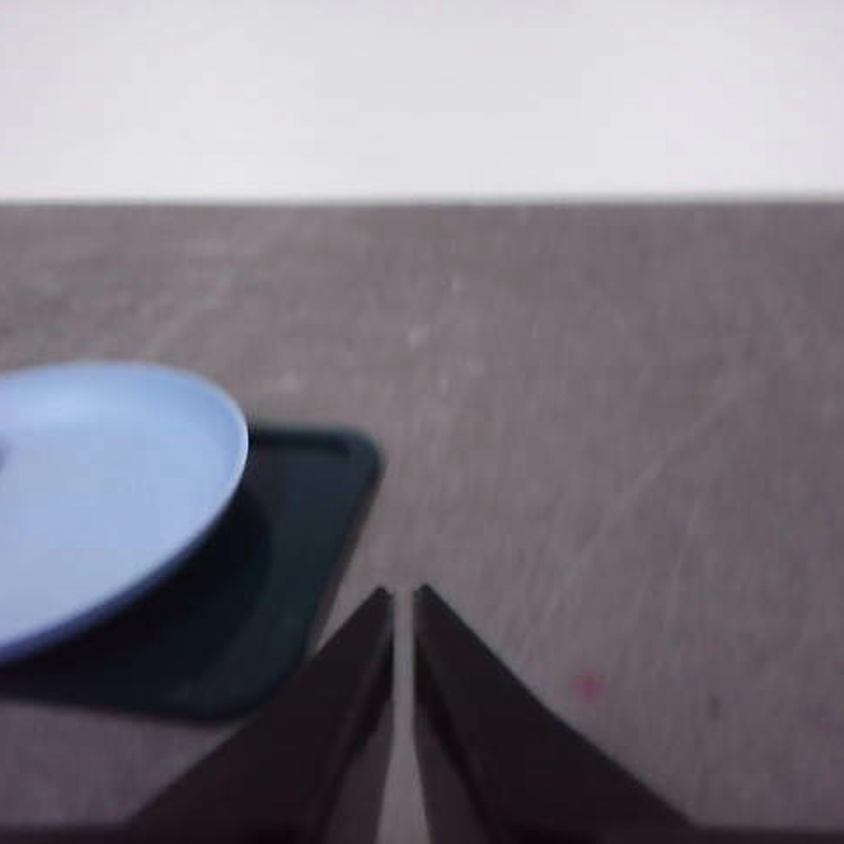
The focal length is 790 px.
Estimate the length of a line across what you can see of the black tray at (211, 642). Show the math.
Physical size ≈ 15.3 cm
Edges: (90, 706), (379, 457)
Size in the image = √((379 − 90)² + (706 − 457)²) = 381 px
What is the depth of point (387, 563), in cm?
30.9
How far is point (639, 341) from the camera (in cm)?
45.0
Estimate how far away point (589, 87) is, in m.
0.633
